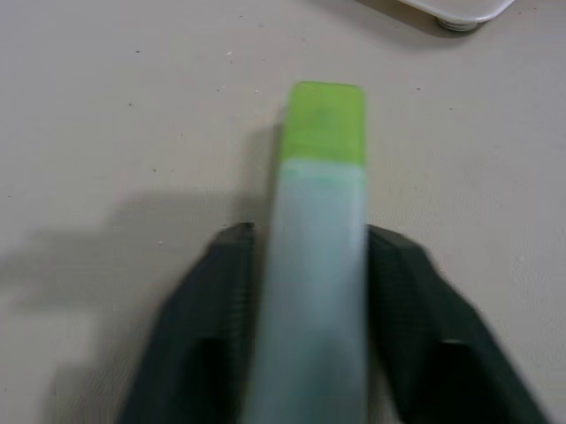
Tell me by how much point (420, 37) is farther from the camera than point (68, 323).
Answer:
About 52 mm
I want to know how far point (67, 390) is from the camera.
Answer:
About 87 mm
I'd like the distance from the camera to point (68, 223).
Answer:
About 110 mm
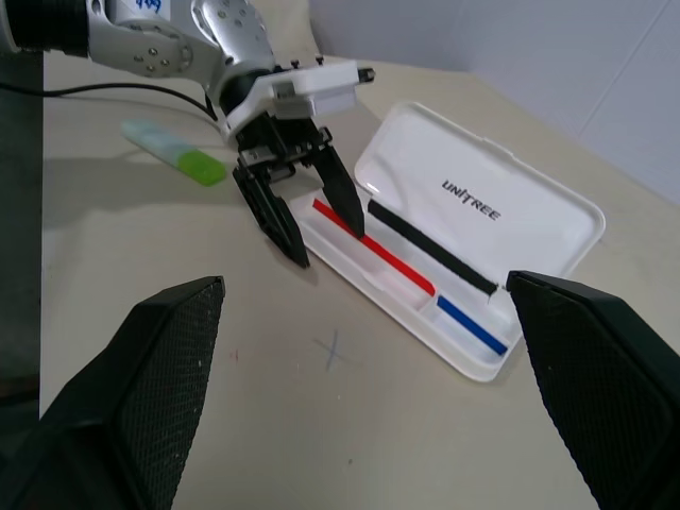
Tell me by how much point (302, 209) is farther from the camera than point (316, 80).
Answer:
About 107 mm
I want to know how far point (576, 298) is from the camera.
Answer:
About 77 mm
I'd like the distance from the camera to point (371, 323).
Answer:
About 274 mm
